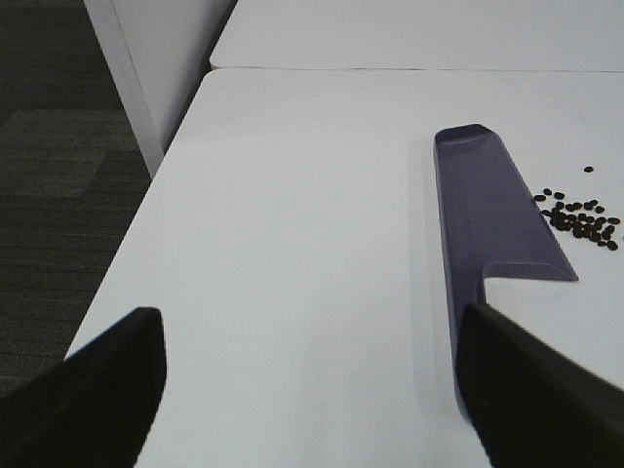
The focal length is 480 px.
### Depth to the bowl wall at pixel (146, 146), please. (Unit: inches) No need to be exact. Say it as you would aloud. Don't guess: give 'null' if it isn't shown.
null

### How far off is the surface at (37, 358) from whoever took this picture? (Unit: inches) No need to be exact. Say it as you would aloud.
forty-six inches

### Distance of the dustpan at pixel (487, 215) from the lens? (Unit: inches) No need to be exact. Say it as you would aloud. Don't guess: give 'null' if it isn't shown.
nineteen inches

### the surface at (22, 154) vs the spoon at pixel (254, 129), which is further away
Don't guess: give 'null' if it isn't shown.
null

